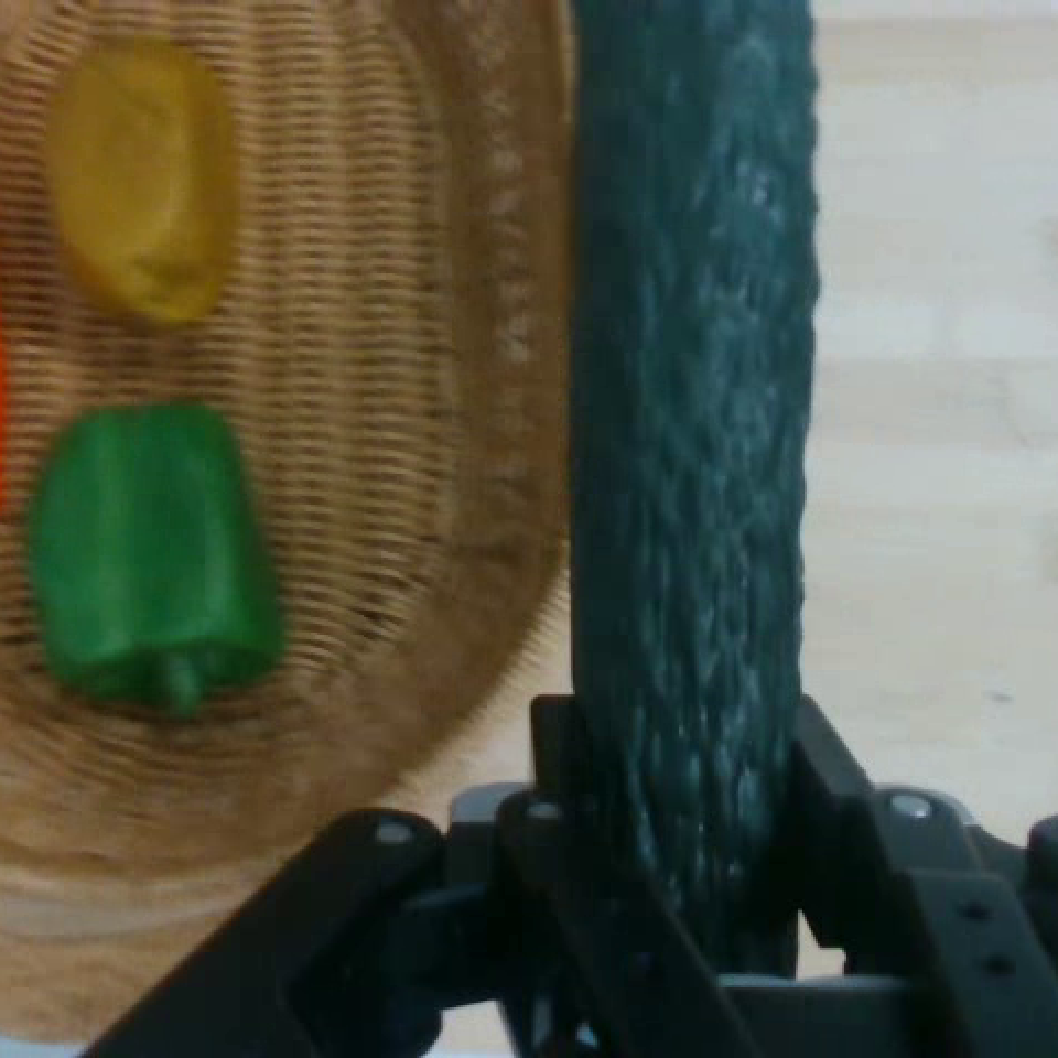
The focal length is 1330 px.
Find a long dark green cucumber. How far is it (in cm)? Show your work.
Pixel: (697, 419)
Edges: (574, 486), (803, 487)
Span in the image = √((803 − 574)² + (487 − 486)²) = 229 px
Physical span ≈ 2.6 cm
Distance = focal length × physical span ÷ span in the image = 1330 × 2.6 ÷ 229 = 15.1 cm
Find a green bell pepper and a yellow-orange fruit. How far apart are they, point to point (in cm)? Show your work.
Green bell pepper: pixel (155, 556), depth ≈ 36.6 cm
Yellow-orange fruit: pixel (142, 177), depth ≈ 39.5 cm
Difference across the image ≈ 11.2 cm
Depth difference = 39.5 − 36.6 = 2.9 cm
Straight-line distance = √(difference across the image² + depth difference²) = √(11.2² + 2.9²) = 11.6 cm
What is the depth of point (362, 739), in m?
0.407
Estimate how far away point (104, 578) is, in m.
0.365
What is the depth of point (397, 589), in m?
0.420
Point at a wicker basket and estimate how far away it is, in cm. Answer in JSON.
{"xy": [408, 441], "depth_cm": 42.9}
